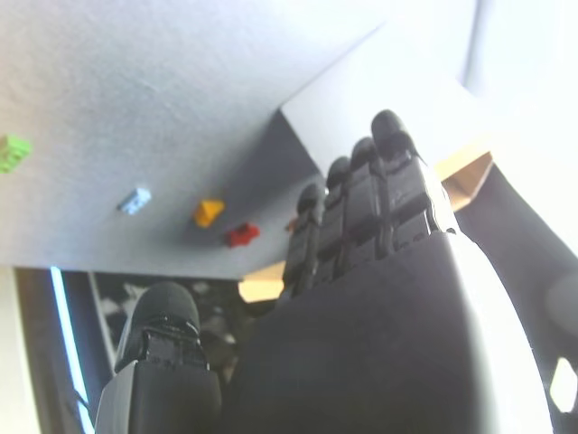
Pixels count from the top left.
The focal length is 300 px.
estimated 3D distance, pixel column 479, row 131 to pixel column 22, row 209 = 421 mm
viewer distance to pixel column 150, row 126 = 271 mm
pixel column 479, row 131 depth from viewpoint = 248 mm
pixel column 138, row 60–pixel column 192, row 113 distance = 66 mm
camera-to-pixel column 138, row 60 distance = 220 mm
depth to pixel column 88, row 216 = 328 mm
